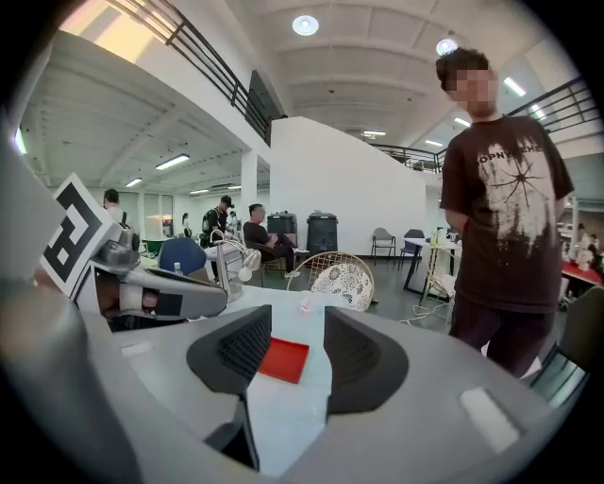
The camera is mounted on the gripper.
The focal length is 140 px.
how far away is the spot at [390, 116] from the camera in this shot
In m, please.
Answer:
3.8
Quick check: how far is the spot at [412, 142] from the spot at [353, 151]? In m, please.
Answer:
3.3
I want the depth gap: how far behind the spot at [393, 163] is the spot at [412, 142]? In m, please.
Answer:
1.0
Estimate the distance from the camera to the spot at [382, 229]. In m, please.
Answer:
2.9
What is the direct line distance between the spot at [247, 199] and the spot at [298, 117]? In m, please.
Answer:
2.6
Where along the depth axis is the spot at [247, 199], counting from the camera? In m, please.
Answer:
2.6
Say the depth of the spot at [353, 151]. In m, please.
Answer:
2.9
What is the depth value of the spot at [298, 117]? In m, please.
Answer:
3.0
